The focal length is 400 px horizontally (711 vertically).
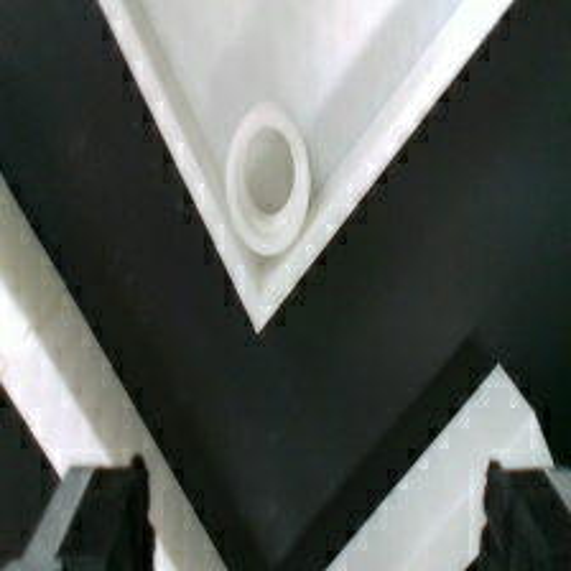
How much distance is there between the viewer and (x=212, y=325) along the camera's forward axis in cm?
19.4

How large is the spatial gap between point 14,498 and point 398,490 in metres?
0.197

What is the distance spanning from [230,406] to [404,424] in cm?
8.8

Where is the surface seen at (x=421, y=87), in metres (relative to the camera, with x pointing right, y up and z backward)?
(0.050, 0.041, -0.152)

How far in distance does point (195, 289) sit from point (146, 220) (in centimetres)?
2.8

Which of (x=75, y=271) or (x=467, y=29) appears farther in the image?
(x=75, y=271)

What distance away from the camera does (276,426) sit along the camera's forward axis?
20.4 centimetres

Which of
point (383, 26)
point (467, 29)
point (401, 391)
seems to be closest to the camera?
point (467, 29)

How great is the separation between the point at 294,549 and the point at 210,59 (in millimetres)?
146

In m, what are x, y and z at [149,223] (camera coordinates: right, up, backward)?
(-0.064, 0.015, -0.185)

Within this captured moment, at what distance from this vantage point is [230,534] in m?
0.213

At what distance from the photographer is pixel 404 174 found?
185 mm

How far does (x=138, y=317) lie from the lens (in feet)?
0.629

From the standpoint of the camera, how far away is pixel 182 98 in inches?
6.71

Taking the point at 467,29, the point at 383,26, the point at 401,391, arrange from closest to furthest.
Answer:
the point at 467,29
the point at 383,26
the point at 401,391

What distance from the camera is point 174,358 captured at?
196mm

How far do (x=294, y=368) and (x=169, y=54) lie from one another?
3.89 inches

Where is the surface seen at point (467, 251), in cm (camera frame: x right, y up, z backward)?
(8.5, 0.8, -19.2)

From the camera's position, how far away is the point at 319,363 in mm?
199

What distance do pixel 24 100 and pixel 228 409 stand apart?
0.390ft

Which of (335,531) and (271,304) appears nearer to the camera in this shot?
(271,304)

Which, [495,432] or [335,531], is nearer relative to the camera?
[495,432]

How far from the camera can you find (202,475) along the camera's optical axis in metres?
0.207
